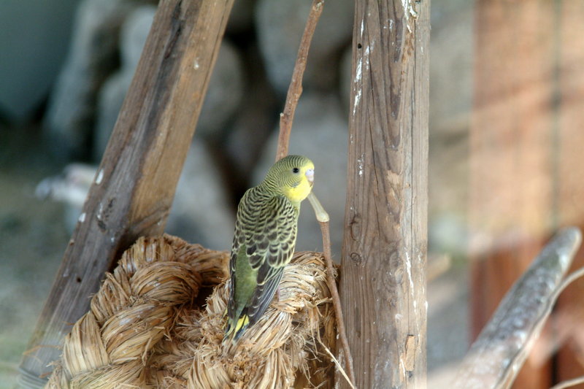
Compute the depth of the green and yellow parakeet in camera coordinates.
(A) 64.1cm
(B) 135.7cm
A
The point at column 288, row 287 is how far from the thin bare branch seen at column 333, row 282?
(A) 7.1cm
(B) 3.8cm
B
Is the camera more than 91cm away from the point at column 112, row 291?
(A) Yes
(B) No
B
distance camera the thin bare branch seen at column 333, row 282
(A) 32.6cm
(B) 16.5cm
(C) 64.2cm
C
